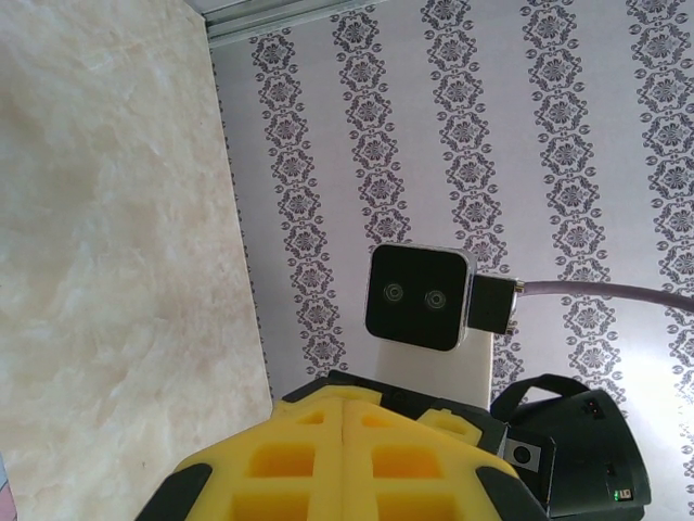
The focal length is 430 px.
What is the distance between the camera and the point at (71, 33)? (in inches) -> 13.5 in.
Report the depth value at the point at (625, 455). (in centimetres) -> 19.9 cm.
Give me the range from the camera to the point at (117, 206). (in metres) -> 0.368 m.
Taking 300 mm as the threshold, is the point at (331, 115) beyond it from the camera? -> Yes.
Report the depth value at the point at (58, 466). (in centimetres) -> 27.2 cm.
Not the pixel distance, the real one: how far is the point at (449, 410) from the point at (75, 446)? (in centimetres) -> 26.8 cm.
